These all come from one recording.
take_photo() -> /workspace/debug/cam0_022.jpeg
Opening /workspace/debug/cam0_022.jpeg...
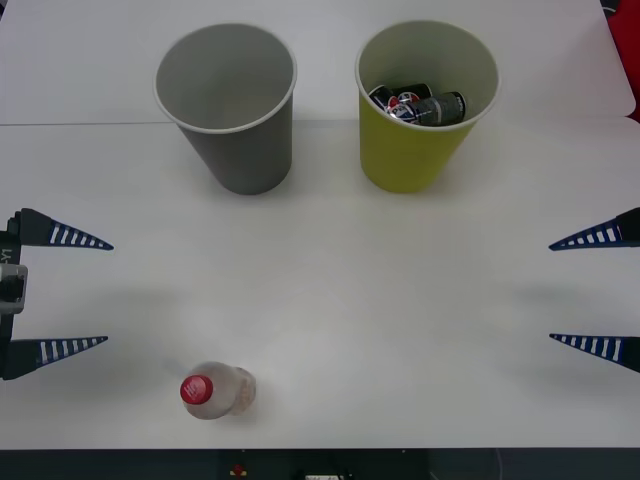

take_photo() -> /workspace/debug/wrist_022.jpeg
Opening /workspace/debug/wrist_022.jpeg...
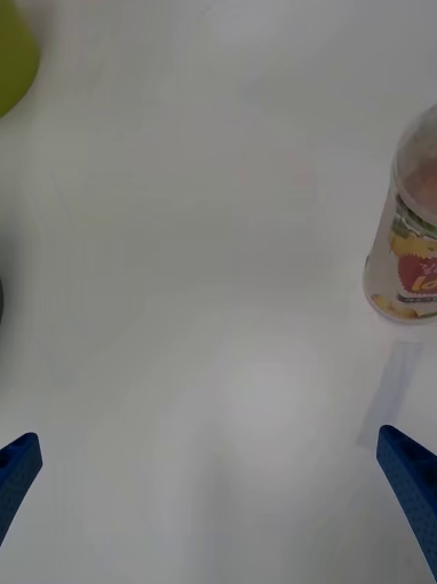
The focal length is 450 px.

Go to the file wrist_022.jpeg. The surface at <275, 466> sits 12.2 in from the camera.
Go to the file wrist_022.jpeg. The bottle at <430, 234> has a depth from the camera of 8.2 in.
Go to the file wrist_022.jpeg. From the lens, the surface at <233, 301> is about 14.1 in away.
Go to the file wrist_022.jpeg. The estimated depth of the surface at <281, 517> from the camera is 11.7 in.
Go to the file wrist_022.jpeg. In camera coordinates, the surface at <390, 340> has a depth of 12.7 in.
